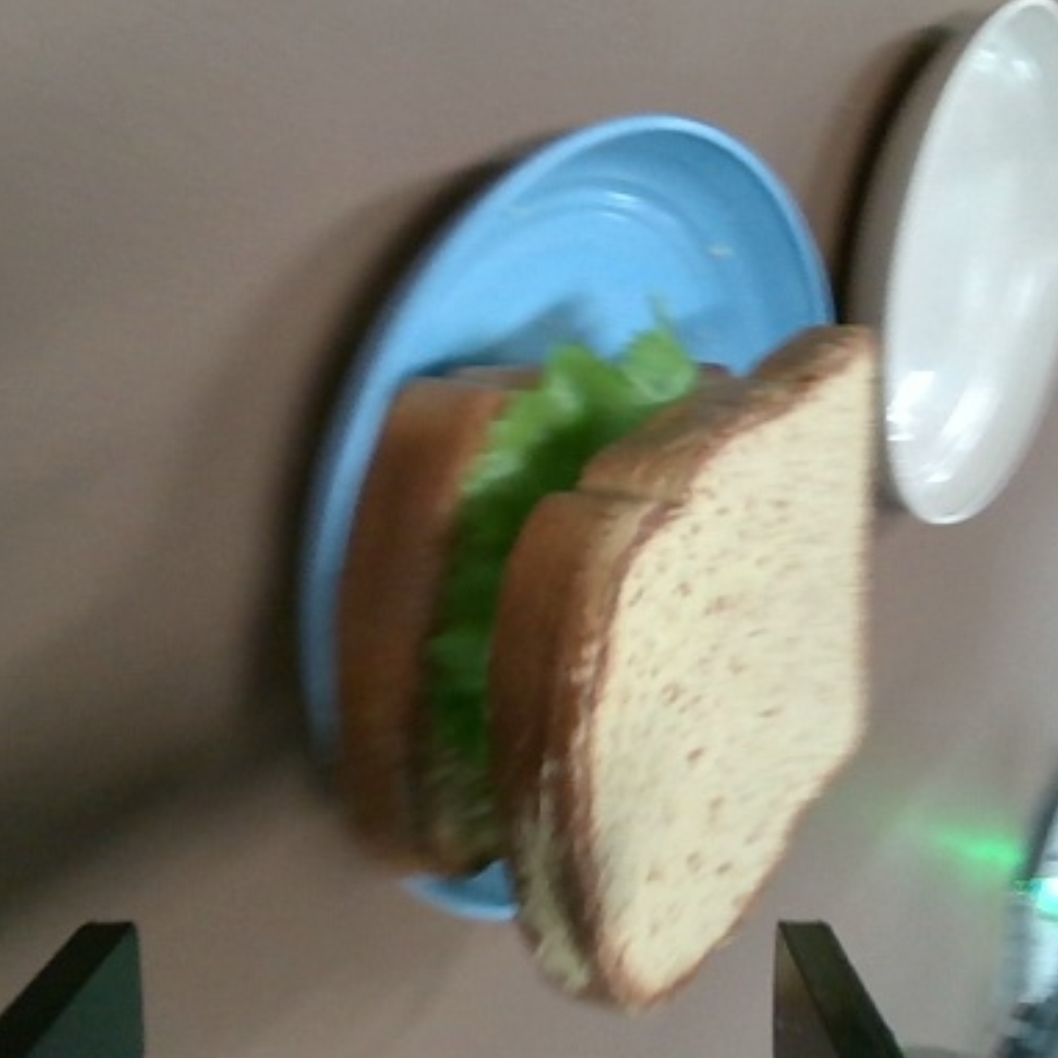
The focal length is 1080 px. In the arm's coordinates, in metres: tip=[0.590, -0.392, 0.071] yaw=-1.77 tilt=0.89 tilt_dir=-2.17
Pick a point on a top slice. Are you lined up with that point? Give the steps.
Top slice: at (713, 657)
Spot straight below the gripper: (173, 755)
Offset right in the picture ≈ 0.073 m
Offset up in the picture ≈ 0.018 m
Picture right, in the arm's axes = (cos(yaw), sin(yaw)) = (cos(-1.77), sin(-1.77)) = (-0.198, -0.980)
Picture up, in the arm's axes = (-sin(yaw), cos(yaw)) = (0.980, -0.198)
Move = offset right × picture right + offset up × picture up = 0.073 × (-0.198, -0.980) + 0.018 × (0.980, -0.198) = (0.003, -0.075) m
New position = tip + move = (0.590, -0.392) + (0.003, -0.075) = (0.593, -0.467) m
Length of the move = √(0.003² + (-0.075)²) = 0.075 m
Lined up (within 0.02 m)? 0.075 ≥ 0.02, so no
